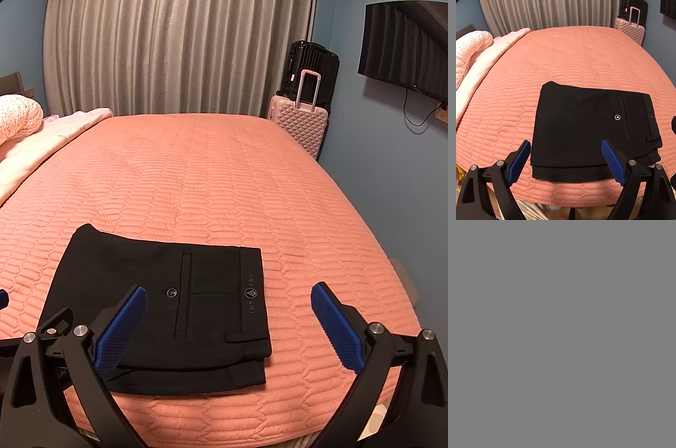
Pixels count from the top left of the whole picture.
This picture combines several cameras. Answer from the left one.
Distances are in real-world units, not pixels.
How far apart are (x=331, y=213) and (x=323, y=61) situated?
1.39 m

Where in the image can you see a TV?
(428, 55)

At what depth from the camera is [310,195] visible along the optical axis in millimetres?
573

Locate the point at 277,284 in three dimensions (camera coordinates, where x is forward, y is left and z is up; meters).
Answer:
(0.339, -0.090, -0.101)

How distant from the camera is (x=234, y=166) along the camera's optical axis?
0.66 metres

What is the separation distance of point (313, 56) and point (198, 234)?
157.0 cm

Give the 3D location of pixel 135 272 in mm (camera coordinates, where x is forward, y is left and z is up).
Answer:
(317, 143, -78)

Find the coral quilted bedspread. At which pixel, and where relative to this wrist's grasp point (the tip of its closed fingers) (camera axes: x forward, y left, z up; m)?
[211, 179], offset (0.449, 0.037, 0.160)

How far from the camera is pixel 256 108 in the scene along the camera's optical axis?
1620mm

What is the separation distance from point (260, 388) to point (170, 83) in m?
1.88

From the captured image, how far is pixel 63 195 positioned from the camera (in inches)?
18.12

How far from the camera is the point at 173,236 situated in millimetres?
398

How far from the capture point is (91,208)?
0.43m

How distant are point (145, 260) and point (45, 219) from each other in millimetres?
317

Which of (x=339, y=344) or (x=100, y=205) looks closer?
(x=339, y=344)

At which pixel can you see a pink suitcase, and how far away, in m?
[300,120], 1.387 m

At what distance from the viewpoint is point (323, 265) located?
14.96 inches

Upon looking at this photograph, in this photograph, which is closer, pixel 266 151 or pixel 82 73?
pixel 266 151

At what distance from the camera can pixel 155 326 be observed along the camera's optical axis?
255 millimetres

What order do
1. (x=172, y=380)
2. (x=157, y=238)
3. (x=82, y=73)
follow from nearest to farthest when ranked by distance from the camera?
1. (x=172, y=380)
2. (x=157, y=238)
3. (x=82, y=73)
